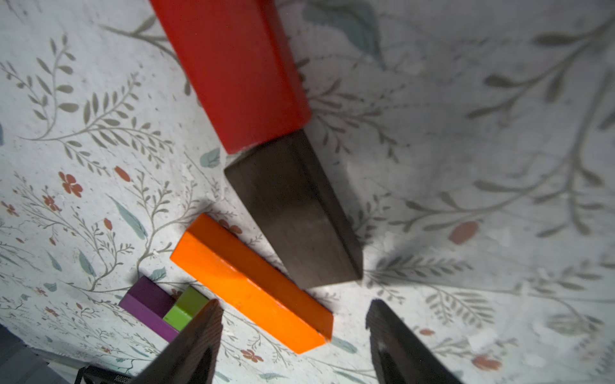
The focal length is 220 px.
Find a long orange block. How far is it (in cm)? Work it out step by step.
Pixel: (210, 253)
Edges: (184, 234), (326, 342)
Size in pixels = sqrt((326 - 184)**2 + (342 - 234)**2) = 178 px
Physical size ~ 8.8 cm
Depth = focal length * physical size / size in pixels = 220 * 8.8 / 178 = 10.9 cm
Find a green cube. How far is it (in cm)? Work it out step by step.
Pixel: (191, 301)
Edges: (172, 326), (199, 292)
Size in pixels = sqrt((199 - 172)**2 + (326 - 292)**2) = 43 px
Physical size ~ 3.0 cm
Depth = focal length * physical size / size in pixels = 220 * 3.0 / 43 = 15.3 cm
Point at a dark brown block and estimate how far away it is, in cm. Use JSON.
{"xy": [278, 180], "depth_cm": 7.2}
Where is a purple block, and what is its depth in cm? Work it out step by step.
Pixel: (146, 301)
Edges: (144, 324), (167, 293)
Size in pixels = sqrt((167 - 144)**2 + (324 - 293)**2) = 39 px
Physical size ~ 2.8 cm
Depth = focal length * physical size / size in pixels = 220 * 2.8 / 39 = 15.8 cm
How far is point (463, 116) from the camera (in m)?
0.063
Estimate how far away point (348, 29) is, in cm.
6.0
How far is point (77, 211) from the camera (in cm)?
14.2
